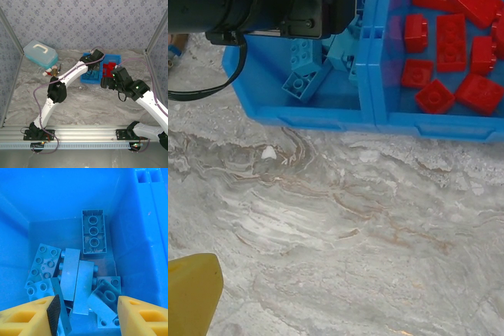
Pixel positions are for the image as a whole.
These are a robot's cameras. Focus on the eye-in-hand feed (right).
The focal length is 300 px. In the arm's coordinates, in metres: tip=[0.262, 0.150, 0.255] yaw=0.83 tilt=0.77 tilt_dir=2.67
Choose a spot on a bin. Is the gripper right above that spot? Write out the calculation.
Bin: at (440, 127)
Where the gripper would land: (424, 249)
Offset right in the image ≈ 0.028 m
Offset up in the image ≈ 0.114 m
Image right, in the arm's axes = (cos(yaw), sin(yaw)) = (cos(0.83), sin(0.83)) = (0.675, 0.738)
Image up, in the arm's axes = (-sin(yaw), cos(yaw)) = (-0.738, 0.675)
Move = offset right × image right + offset up × image up = 0.028 × (0.675, 0.738) + 0.114 × (-0.738, 0.675) = (-0.065, 0.098) m
New position = tip + move = (0.262, 0.150) + (-0.065, 0.098) = (0.197, 0.248) m
Distance to move = √((-0.065)² + 0.098²) = 0.118 m
Lined up (within 0.02 m)? 0.118 ≥ 0.02, so no
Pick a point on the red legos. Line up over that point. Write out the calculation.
Red legos: at (451, 41)
Where the gripper would land: (424, 249)
Offset right in the image ≈ 0.051 m
Offset up in the image ≈ 0.229 m
Image right, in the arm's axes = (cos(yaw), sin(yaw)) = (cos(0.83), sin(0.83)) = (0.675, 0.738)
Image up, in the arm's axes = (-sin(yaw), cos(yaw)) = (-0.738, 0.675)
Move = offset right × image right + offset up × image up = 0.051 × (0.675, 0.738) + 0.229 × (-0.738, 0.675) = (-0.135, 0.192) m
New position = tip + move = (0.262, 0.150) + (-0.135, 0.192) = (0.127, 0.342) m
Distance to move = √((-0.135)² + 0.192²) = 0.235 m
Lined up to begin with (within 0.02 m)? 0.235 ≥ 0.02, so no
